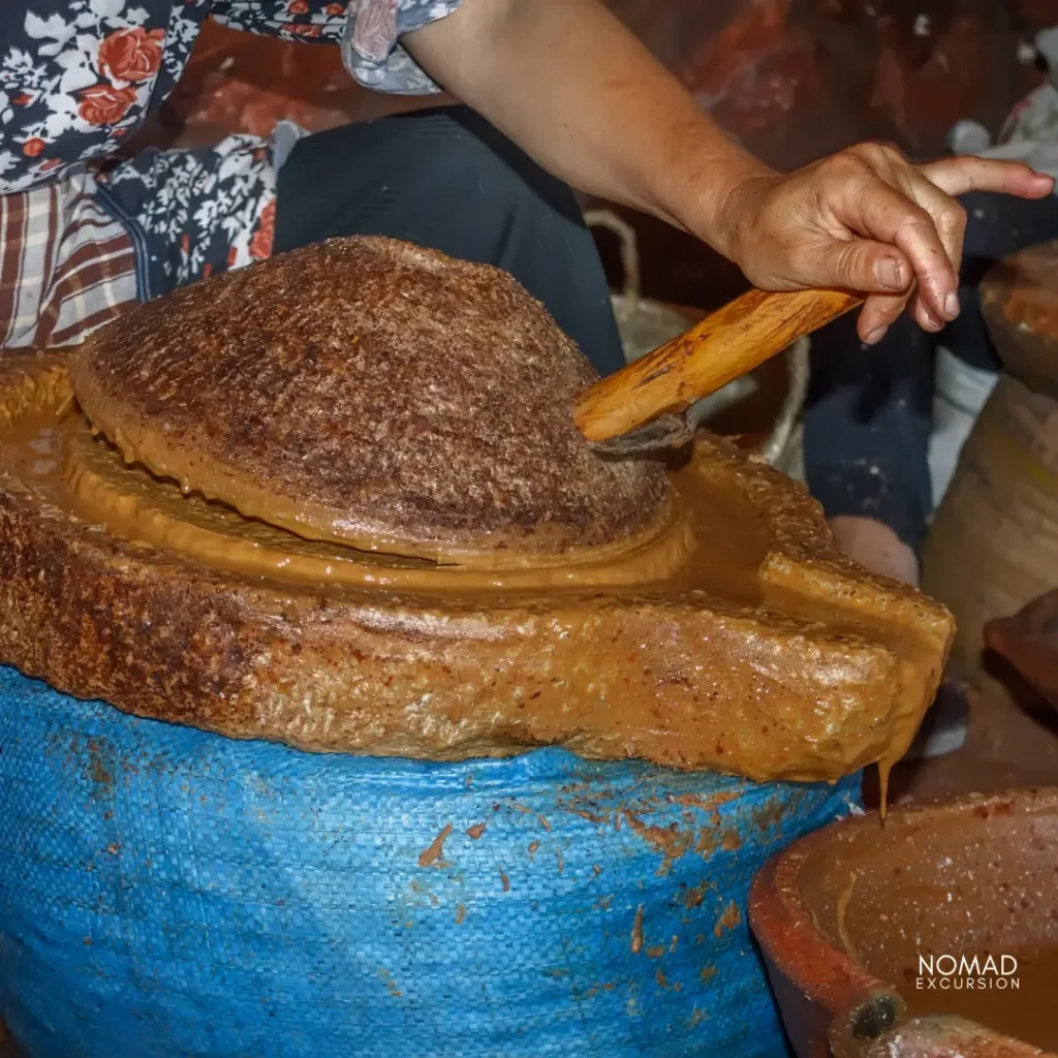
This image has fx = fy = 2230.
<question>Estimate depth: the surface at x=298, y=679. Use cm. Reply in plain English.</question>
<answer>The photo places the surface at x=298, y=679 at a depth of 96.9 cm.</answer>
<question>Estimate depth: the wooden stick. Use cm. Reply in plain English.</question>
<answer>The photo places the wooden stick at a depth of 101.8 cm.</answer>
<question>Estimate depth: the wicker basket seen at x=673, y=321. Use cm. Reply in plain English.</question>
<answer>The photo places the wicker basket seen at x=673, y=321 at a depth of 174.6 cm.</answer>
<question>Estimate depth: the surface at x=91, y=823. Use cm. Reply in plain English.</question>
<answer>The photo places the surface at x=91, y=823 at a depth of 101.9 cm.</answer>
